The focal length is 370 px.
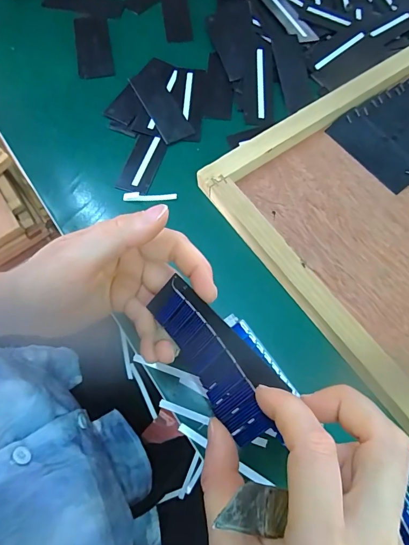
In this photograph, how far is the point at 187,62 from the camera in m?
0.392

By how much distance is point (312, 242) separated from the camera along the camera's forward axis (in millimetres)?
311

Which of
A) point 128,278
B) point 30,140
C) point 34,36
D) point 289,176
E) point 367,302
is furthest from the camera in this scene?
point 34,36

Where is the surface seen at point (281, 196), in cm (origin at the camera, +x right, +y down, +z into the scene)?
(7.1, -6.9, 32.7)

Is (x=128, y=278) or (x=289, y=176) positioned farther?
(x=289, y=176)

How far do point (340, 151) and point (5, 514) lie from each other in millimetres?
370

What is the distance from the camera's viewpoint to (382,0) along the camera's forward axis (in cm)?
42.8

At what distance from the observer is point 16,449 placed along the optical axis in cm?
26.4

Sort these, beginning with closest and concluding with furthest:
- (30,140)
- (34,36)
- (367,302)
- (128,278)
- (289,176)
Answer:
(128,278) < (367,302) < (289,176) < (30,140) < (34,36)

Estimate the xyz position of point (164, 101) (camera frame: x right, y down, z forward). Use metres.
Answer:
(-0.039, -0.175, 0.373)

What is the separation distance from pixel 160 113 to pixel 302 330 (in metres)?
0.249

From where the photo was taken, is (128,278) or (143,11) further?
(143,11)

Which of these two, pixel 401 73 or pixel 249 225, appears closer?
pixel 249 225

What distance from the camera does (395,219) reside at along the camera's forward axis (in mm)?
317

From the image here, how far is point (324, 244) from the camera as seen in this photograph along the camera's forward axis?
309 millimetres

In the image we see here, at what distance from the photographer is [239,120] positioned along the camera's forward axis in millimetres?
367

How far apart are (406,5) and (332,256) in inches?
14.07

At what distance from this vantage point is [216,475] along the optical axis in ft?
0.565

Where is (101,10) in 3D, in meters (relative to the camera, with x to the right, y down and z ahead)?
(-0.119, -0.311, 0.432)

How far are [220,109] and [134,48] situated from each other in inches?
5.04

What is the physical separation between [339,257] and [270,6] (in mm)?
313

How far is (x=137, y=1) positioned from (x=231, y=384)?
0.472m

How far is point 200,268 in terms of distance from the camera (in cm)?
21.2
